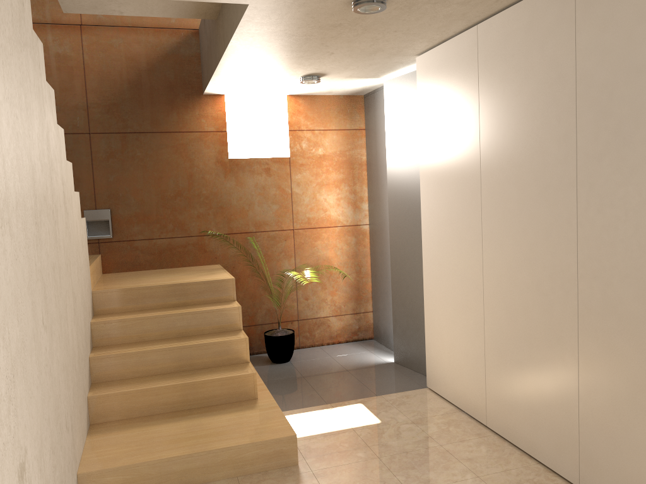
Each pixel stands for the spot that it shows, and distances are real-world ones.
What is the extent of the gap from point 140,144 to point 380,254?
2493 mm

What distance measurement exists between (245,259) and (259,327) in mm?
694

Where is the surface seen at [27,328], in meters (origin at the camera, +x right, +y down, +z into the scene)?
(-1.05, 0.31, 2.00)

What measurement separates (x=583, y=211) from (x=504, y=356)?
3.53 feet

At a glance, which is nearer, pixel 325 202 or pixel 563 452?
pixel 563 452

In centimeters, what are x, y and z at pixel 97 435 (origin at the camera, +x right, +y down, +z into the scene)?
(-133, 114, 329)

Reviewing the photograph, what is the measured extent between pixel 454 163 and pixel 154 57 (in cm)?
299

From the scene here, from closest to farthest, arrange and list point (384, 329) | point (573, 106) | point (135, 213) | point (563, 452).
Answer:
point (573, 106) → point (563, 452) → point (135, 213) → point (384, 329)

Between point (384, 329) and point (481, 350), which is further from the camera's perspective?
point (384, 329)

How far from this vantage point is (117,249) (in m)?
5.07

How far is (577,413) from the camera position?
9.02 feet

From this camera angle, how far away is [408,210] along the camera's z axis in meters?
4.69

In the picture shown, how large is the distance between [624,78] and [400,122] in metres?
2.44

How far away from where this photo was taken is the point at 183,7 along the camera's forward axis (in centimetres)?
371

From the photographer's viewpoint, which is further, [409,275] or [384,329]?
[384,329]

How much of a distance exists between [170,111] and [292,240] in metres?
1.67

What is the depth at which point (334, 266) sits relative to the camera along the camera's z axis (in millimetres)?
5705

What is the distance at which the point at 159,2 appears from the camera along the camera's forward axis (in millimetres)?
3589

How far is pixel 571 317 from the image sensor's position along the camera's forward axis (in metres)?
2.74

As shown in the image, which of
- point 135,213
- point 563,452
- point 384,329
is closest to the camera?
point 563,452

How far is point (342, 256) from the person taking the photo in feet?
18.8

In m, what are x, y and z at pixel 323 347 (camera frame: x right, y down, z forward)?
(0.00, 1.07, 5.67)

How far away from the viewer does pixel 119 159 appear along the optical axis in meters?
5.02
